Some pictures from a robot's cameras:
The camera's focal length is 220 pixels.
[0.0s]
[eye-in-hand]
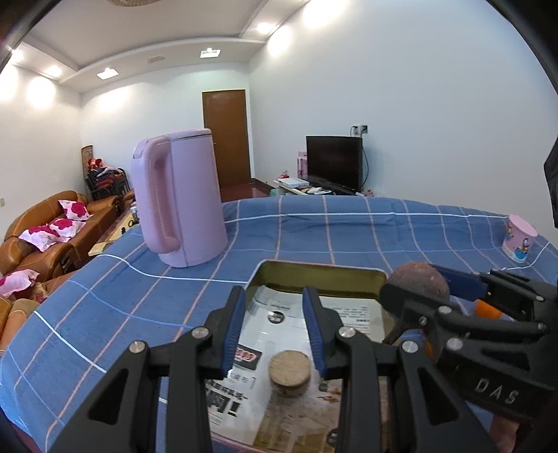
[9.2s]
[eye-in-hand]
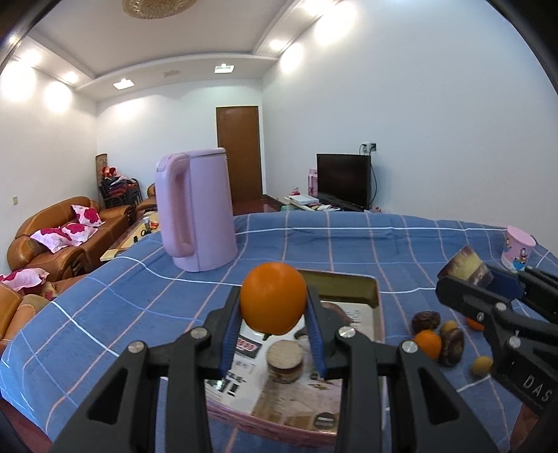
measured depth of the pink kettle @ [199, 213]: 1 foot
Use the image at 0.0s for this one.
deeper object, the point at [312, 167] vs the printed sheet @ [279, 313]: The point at [312, 167]
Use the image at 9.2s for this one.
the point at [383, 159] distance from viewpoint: 5 feet
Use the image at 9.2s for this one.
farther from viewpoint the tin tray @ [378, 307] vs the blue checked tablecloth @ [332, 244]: The blue checked tablecloth
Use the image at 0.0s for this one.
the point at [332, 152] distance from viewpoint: 6 feet
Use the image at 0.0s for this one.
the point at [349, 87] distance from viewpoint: 5 feet
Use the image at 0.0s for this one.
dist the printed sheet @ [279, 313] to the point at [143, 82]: 15 feet
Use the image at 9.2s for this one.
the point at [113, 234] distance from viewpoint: 7 feet
